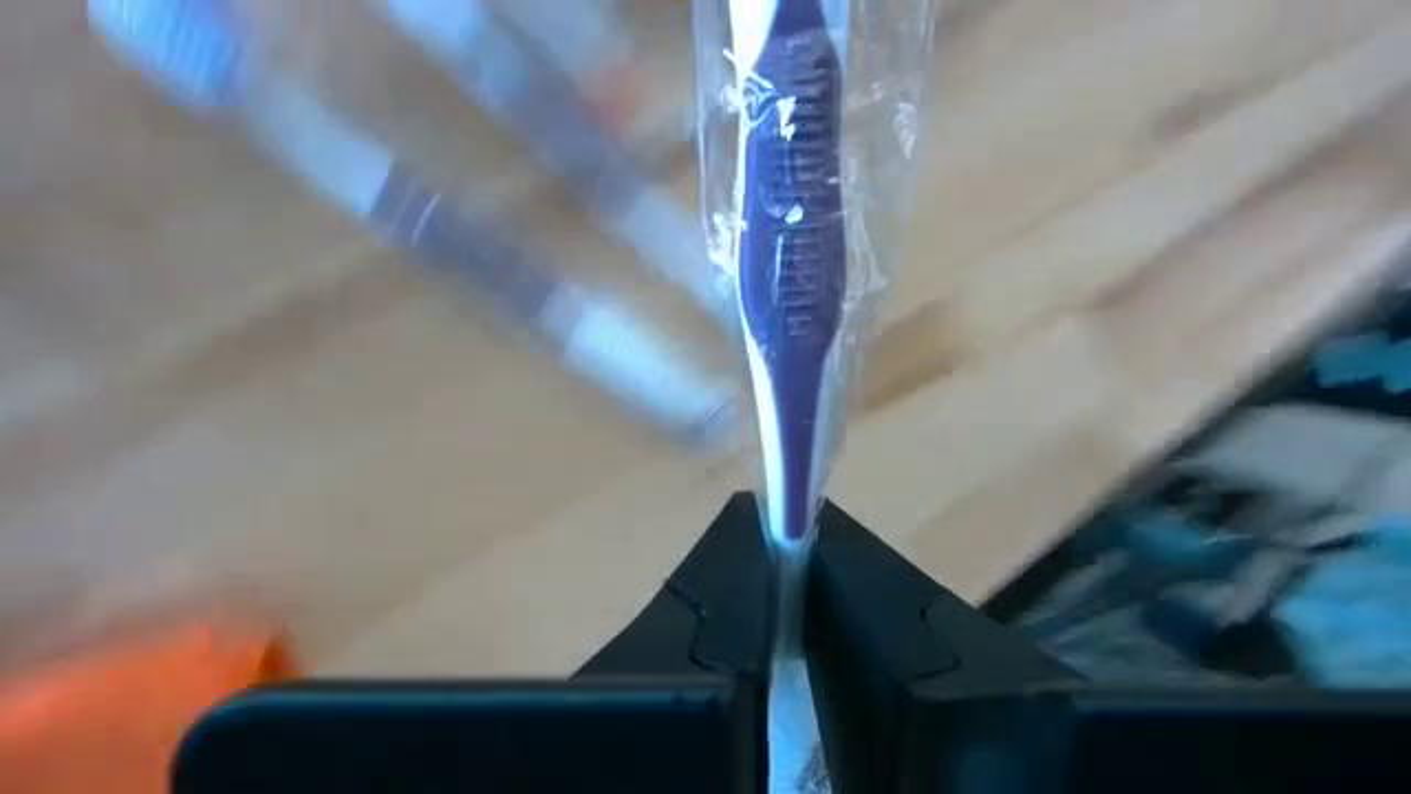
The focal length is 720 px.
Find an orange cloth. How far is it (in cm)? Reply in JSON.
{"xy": [100, 709], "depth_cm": 16.6}
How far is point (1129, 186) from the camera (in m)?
0.30
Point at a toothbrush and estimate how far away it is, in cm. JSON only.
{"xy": [512, 80], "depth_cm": 18.7}
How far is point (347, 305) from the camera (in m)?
0.18
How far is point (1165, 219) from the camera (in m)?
0.31
